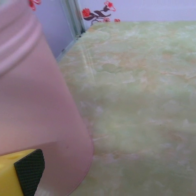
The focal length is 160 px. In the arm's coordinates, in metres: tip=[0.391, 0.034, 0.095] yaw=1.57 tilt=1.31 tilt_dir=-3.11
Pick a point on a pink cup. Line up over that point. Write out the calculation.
Pink cup: pixel (29, 102)
Spot straight below the gripper: (129, 190)
Gap right in the image: about -0.047 m
Gap up in the image: about 0.012 m
Image right, in the arm's axes = (cos(yaw), sin(yaw)) = (cos(1.57), sin(1.57)) = (0.001, 1.000)
Image up, in the arm's axes = (-sin(yaw), cos(yaw)) = (-1.000, 0.001)
Move = gap right * image right + gap up * image up = -0.047 * (0.001, 1.000) + 0.012 * (-1.000, 0.001) = (-0.012, -0.047) m
Goal = tip + move = (0.391, 0.034) + (-0.012, -0.047) = (0.379, -0.013) m
Distance to move = sqrt((-0.012)^2 + (-0.047)^2) = 0.049 m
Lined up to begin with (within 0.02 m)? 0.049 >= 0.02, so no
